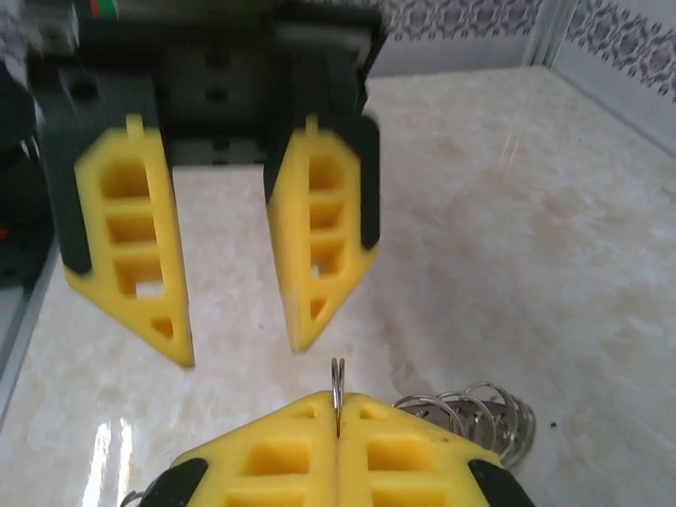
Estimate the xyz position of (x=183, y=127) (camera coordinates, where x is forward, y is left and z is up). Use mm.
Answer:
(135, 51, 43)

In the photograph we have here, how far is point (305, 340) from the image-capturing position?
0.390 feet

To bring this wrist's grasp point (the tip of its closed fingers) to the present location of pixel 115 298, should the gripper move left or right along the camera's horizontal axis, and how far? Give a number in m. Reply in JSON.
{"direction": "left", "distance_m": 0.055}

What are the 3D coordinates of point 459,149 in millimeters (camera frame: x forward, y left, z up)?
(520, -153, 136)

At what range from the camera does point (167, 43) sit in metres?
0.101

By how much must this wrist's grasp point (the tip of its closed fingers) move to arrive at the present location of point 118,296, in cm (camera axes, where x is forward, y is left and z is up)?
(0.8, 5.5, 2.6)

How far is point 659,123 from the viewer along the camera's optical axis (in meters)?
0.565

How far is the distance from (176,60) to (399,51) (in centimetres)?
67.7

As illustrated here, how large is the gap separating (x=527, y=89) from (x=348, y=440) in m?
0.713

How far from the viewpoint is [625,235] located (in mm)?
414

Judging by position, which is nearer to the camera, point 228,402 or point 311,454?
point 311,454

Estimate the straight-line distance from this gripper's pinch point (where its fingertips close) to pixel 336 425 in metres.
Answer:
0.019

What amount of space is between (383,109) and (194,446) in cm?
49.1

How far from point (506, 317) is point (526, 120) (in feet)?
1.174

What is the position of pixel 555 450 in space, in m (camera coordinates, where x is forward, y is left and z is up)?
(0.268, -0.141, -0.126)

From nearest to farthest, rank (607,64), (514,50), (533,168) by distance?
(533,168), (607,64), (514,50)

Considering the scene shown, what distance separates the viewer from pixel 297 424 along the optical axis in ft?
0.247

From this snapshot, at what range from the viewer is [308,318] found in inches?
4.65

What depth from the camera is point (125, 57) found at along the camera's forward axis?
102 mm

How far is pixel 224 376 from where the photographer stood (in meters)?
0.300

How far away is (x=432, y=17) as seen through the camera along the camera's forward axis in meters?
0.676

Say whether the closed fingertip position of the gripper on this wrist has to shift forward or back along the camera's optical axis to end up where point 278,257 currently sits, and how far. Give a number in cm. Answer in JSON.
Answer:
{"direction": "forward", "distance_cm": 5.0}

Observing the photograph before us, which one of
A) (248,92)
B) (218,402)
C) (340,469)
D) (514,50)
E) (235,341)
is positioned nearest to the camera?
(340,469)

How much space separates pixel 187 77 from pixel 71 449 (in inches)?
10.28

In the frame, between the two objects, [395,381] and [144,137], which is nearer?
[144,137]

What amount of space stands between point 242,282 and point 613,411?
0.977ft

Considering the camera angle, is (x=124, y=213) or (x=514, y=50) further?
(x=514, y=50)
